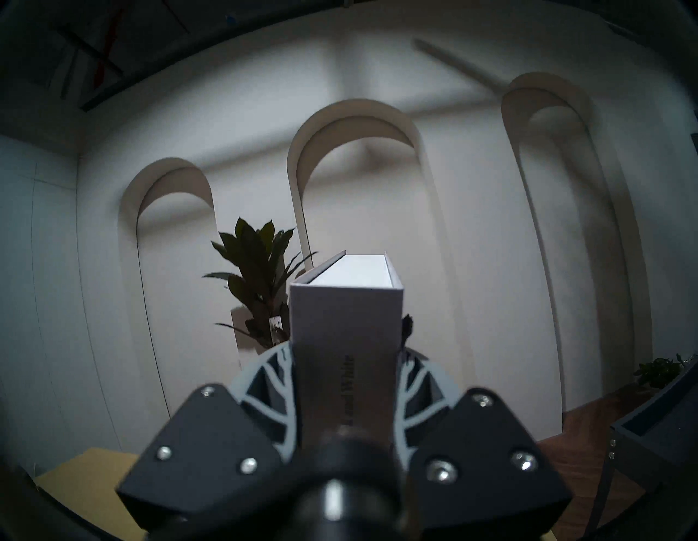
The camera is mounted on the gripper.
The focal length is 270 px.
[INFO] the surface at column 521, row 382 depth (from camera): 1.33 metres
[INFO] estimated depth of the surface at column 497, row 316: 1.36 metres
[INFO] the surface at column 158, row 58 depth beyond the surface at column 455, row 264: 0.23 metres
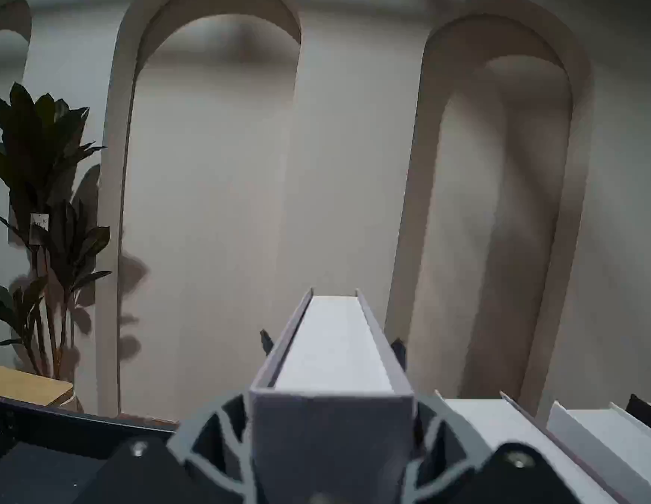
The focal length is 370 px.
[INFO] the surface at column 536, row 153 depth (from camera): 1.64 metres
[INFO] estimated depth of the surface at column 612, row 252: 1.48 metres
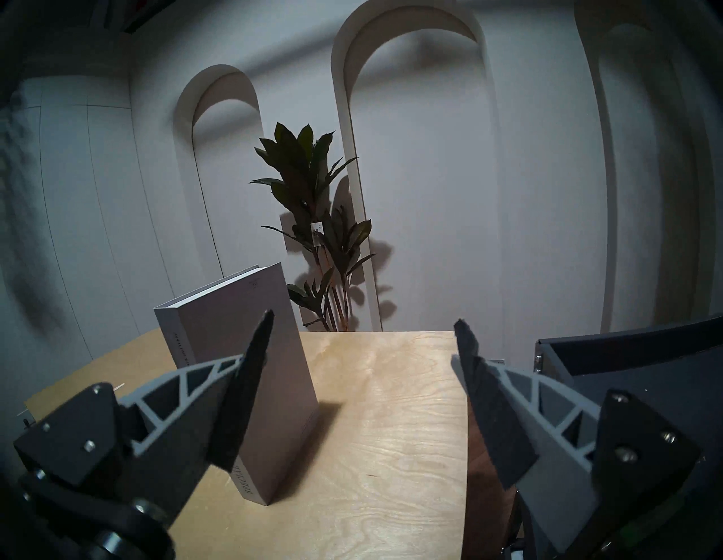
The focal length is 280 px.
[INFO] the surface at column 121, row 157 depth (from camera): 1.76 metres
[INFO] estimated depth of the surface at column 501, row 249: 1.52 metres
